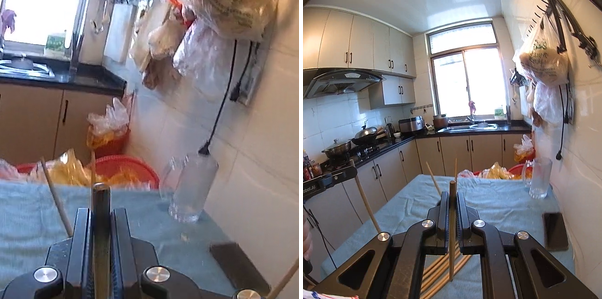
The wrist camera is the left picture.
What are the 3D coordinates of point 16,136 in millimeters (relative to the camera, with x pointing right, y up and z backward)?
(-730, 69, -1487)

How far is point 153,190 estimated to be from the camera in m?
0.80

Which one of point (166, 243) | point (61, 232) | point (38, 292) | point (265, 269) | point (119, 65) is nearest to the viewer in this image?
point (38, 292)

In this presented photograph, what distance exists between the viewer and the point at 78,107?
61.50 inches

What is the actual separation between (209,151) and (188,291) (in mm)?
890

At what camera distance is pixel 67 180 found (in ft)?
3.15

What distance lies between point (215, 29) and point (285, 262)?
0.63m

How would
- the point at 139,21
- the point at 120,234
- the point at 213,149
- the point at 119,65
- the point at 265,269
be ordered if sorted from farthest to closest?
the point at 119,65, the point at 139,21, the point at 213,149, the point at 265,269, the point at 120,234

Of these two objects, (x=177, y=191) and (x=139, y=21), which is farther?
(x=139, y=21)

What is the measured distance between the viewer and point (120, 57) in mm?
1666

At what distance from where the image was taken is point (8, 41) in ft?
5.89

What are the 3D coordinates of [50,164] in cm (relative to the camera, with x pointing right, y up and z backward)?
(-35.3, -5.5, -101.2)

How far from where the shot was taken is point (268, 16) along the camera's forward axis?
2.170 ft

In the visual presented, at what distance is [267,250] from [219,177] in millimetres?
284

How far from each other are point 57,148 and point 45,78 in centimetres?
40.5

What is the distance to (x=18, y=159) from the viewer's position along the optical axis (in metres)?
1.54

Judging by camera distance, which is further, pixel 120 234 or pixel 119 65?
pixel 119 65

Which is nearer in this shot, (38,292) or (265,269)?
(38,292)

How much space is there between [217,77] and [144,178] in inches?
19.40

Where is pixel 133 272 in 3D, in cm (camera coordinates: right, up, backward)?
(-0.4, -3.7, -8.2)

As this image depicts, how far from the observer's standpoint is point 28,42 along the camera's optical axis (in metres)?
1.87

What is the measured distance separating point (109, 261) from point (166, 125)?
110.4cm

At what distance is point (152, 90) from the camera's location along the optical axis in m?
1.32
